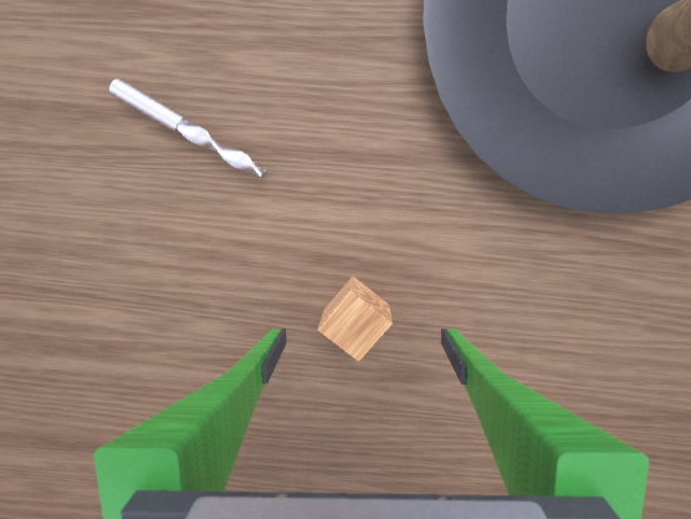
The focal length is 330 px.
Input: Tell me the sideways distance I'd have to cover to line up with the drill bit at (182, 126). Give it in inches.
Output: Best guess: 4.0 inches to the left.
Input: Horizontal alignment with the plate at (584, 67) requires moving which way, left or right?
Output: I'm going with right.
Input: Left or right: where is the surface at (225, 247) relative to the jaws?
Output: Left, as far as I can tell.
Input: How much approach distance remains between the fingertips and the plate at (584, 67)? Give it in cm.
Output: Still 3.3 centimeters.
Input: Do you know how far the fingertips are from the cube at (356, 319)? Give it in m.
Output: 0.012 meters, roughly.
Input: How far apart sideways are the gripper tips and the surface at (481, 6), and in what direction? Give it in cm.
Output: 6.0 centimeters to the right or so.
